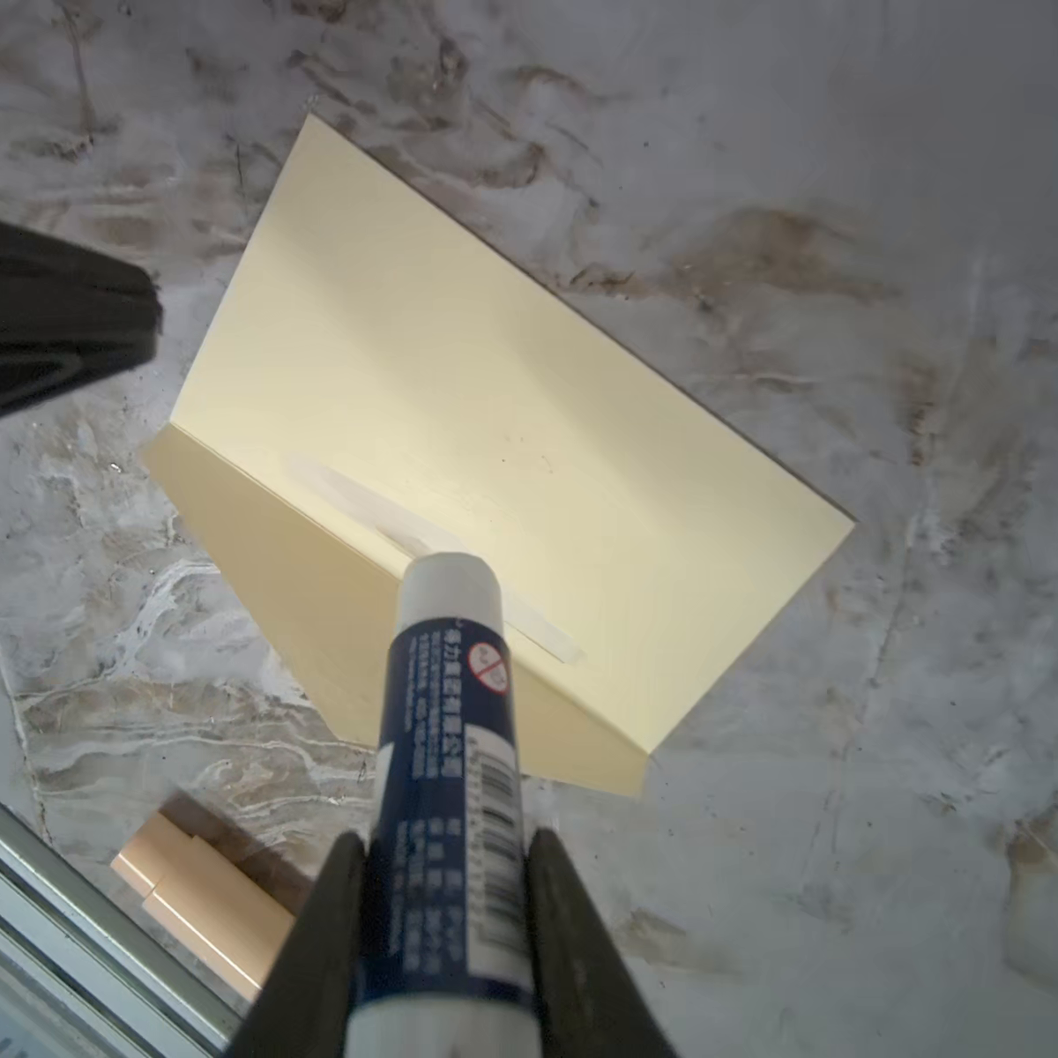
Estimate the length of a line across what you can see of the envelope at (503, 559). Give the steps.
Actual size ≈ 22.0 cm
Edge pixels: (206, 336), (695, 703)
Size in pixels = sqrt((695 - 206)^2 + (703 - 336)^2) = 611 px
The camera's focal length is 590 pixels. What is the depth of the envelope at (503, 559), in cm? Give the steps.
Depth = focal length * actual size / size in pixels = 590 * 22.0 / 611 = 21.2 cm
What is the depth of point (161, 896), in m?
0.245
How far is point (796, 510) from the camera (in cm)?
20.3
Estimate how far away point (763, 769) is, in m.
0.230
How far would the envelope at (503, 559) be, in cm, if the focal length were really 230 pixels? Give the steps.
Depth = focal length * actual size / size in pixels = 230 * 22.0 / 611 = 8.3 cm
